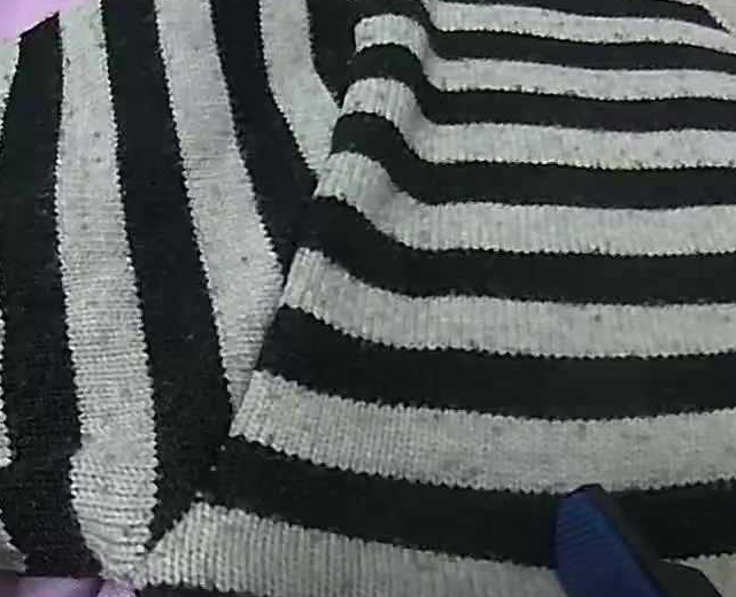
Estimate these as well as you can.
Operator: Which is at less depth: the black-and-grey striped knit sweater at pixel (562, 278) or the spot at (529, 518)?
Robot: the spot at (529, 518)
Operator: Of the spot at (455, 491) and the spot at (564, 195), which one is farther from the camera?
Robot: the spot at (564, 195)
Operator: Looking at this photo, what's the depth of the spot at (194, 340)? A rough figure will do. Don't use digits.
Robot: five inches
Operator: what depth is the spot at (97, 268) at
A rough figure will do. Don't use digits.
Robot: five inches
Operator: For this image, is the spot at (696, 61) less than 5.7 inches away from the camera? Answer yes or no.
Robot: no
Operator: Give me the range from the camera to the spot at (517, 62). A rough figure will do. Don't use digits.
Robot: seven inches
